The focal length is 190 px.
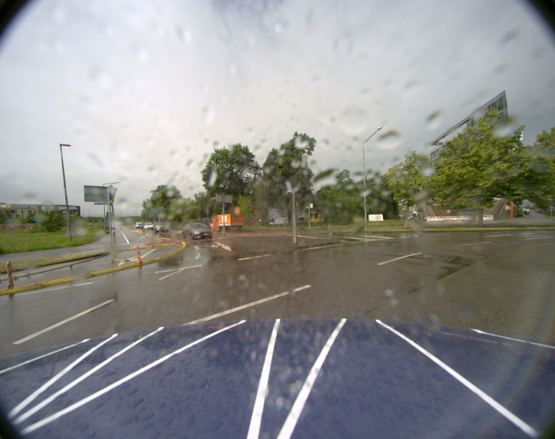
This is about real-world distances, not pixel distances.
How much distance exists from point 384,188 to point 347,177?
17.6 meters

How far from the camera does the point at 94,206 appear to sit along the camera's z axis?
13.2 metres

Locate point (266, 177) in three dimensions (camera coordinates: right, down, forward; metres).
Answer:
(-2.30, -8.29, 37.00)

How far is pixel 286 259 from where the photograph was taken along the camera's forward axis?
331 inches

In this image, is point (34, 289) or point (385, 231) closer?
point (34, 289)

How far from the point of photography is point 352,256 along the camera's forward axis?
332 inches

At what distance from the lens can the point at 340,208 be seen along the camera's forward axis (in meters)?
37.3

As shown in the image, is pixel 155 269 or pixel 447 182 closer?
pixel 155 269

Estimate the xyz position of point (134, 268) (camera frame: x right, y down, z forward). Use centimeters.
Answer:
(-555, 179, 750)

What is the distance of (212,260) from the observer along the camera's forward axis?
8.63m

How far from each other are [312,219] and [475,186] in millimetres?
21809

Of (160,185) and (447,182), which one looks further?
(160,185)

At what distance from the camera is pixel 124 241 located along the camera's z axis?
62.2 ft

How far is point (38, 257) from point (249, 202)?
2863cm

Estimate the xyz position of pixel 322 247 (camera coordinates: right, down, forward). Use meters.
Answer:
(2.46, 1.45, 10.85)

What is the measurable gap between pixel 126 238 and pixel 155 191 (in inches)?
2250

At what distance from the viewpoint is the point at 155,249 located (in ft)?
43.8

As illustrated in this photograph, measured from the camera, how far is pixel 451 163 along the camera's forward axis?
948 inches

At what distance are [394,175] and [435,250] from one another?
16266 mm

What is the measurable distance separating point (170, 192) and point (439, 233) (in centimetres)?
6655

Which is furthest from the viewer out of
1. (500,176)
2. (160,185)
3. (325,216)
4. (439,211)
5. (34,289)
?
(160,185)

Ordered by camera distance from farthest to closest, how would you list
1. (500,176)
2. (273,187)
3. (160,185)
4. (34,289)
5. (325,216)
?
1. (160,185)
2. (325,216)
3. (273,187)
4. (500,176)
5. (34,289)

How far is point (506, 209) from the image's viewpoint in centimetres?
4650
